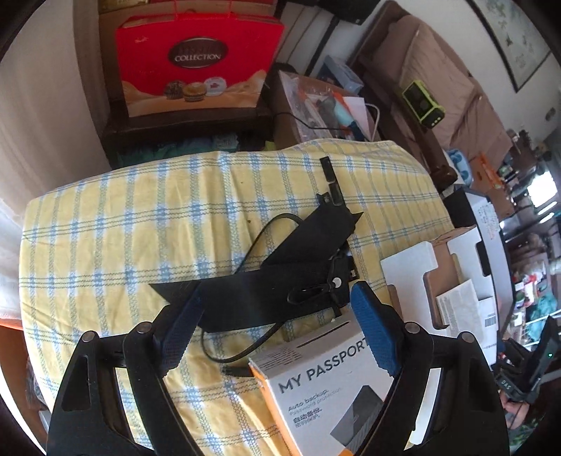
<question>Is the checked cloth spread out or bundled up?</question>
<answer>Spread out</answer>
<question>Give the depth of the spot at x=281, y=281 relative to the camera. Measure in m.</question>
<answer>0.147 metres</answer>
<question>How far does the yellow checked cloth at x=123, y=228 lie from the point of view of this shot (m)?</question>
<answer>0.140 metres</answer>
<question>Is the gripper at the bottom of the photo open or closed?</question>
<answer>The gripper is open, with its two jaws apart.</answer>
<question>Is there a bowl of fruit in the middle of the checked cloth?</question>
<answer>No, there is no bowl of fruit on the cloth.</answer>
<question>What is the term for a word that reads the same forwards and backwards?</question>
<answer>A palindrome</answer>
